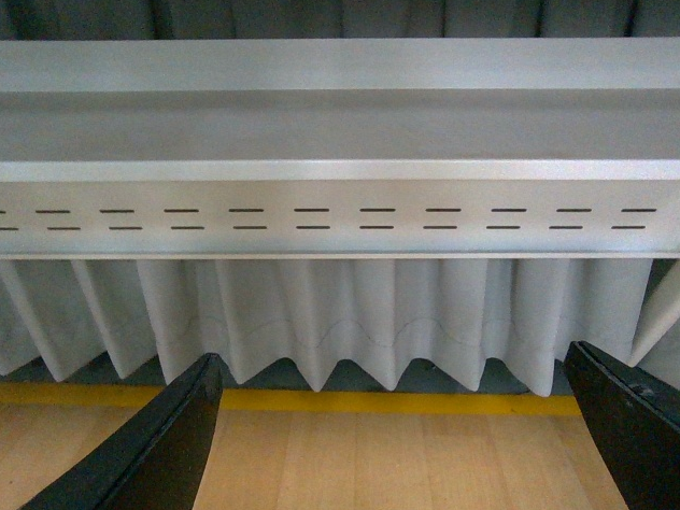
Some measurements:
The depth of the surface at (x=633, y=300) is 69 centimetres.
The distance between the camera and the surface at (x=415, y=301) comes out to 80 centimetres.
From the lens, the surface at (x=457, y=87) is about 57 centimetres away.
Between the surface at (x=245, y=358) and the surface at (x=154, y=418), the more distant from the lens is the surface at (x=245, y=358).
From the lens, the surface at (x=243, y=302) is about 78 centimetres away.
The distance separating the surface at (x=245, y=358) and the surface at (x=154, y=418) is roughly 69 centimetres.
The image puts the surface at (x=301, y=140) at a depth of 44 centimetres.
